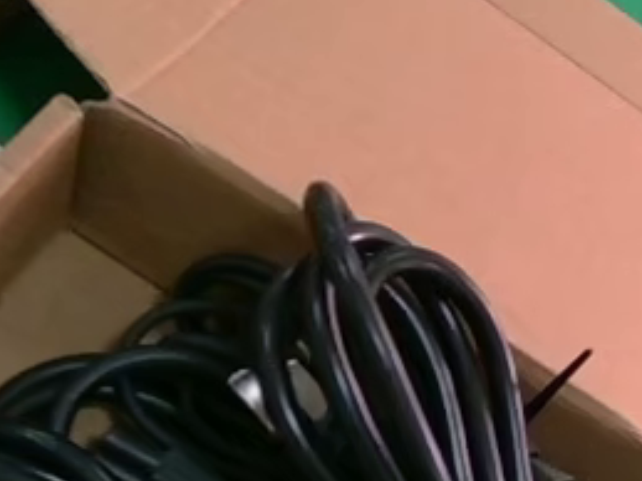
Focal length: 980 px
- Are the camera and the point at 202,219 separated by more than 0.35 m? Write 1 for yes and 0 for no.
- 0
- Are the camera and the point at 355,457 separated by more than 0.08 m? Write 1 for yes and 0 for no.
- 1
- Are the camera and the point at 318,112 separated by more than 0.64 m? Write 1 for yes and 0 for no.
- 0
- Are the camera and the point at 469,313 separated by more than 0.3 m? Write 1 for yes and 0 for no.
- 0
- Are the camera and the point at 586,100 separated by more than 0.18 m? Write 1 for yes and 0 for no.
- 1
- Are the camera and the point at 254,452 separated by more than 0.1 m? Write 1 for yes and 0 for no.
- 1
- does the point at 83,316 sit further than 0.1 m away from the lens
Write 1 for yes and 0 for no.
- 1
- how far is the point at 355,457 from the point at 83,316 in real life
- 0.110 m
